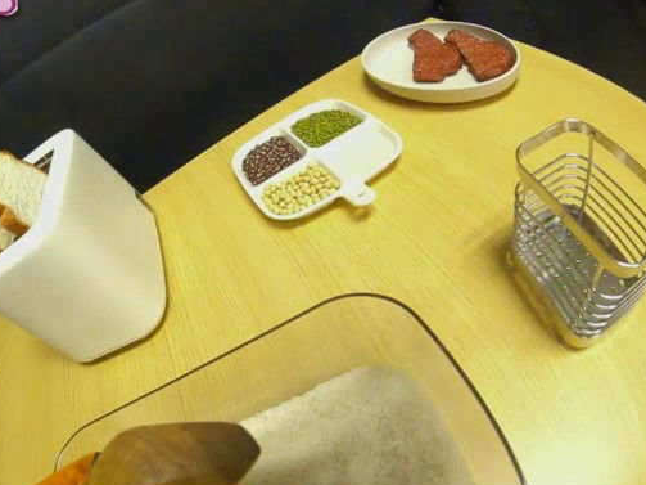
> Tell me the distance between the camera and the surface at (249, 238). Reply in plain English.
Somewhere near 39.2 centimeters.
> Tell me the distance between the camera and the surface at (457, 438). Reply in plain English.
Somewhere near 21.3 centimeters.
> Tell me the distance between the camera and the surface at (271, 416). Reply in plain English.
Somewhere near 24.5 centimeters.
